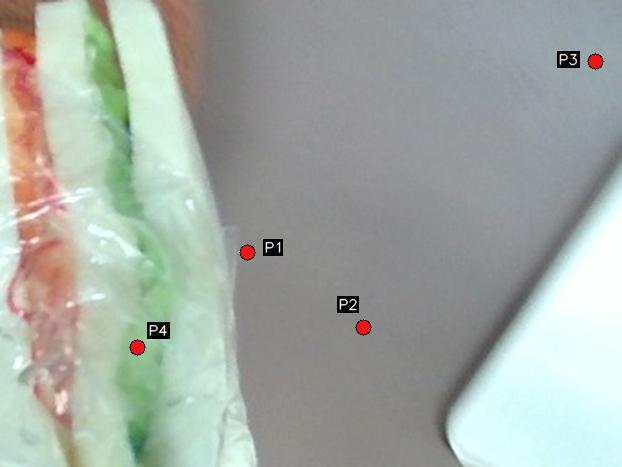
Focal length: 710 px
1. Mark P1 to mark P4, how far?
14.0 inches.
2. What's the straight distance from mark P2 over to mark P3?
8.6 inches.
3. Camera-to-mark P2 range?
19.1 inches.
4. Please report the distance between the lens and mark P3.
17.3 inches.
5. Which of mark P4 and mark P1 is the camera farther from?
Mark P1.
